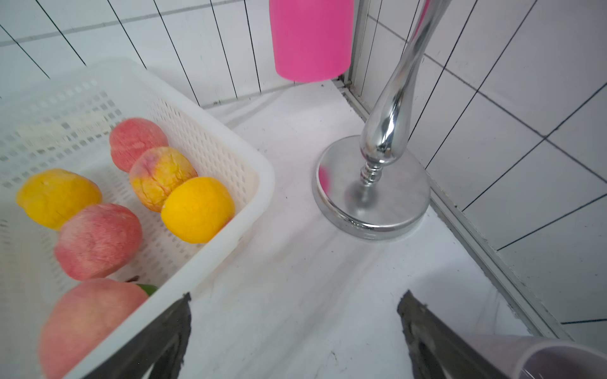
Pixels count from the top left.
Question: Relative to the gripper, how far over to the left or right is the pink peach @ (99,241)? Reply in plain English.
Answer: The TCP must translate sideways to align with the pink peach @ (99,241), by 0.191 m left.

Question: what's the forward distance to the pink peach @ (99,241) from the fingertips along the approach axis
Reply in plain English.
Answer: Moving straight along its axis, the tool tip reaches the level of the pink peach @ (99,241) after 0.098 m.

